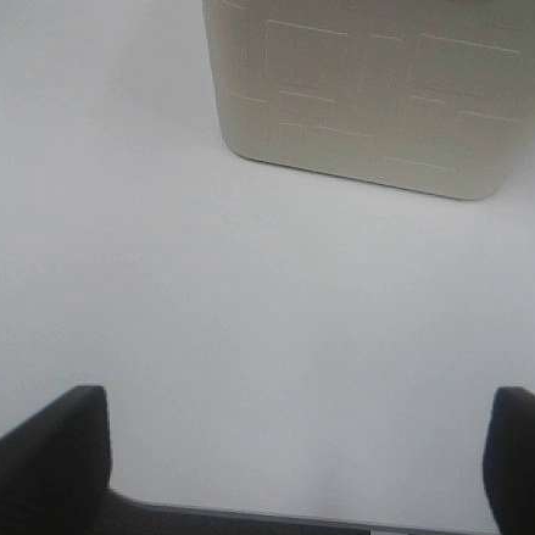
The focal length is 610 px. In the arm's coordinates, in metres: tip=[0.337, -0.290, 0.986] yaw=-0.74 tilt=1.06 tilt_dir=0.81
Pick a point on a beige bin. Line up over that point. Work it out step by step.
Beige bin: at (395, 85)
Spot straight below the gripper: below the image
Error right in the image: about 0.055 m
Error up in the image: about 0.216 m
Image right, in the arm's axes = (cos(yaw), sin(yaw)) = (cos(-0.74), sin(-0.74)) = (0.738, -0.674)
Image up, in the arm's axes = (-sin(yaw), cos(yaw)) = (0.674, 0.738)
Move = error right * image right + error up * image up = 0.055 * (0.738, -0.674) + 0.216 * (0.674, 0.738) = (0.186, 0.122) m
Goal = tip + move = (0.337, -0.290) + (0.186, 0.122) = (0.523, -0.168) m
Length of the move = sqrt(0.186^2 + 0.122^2) = 0.222 m
Already lined up (within 0.02 m)? 0.222 >= 0.02, so no
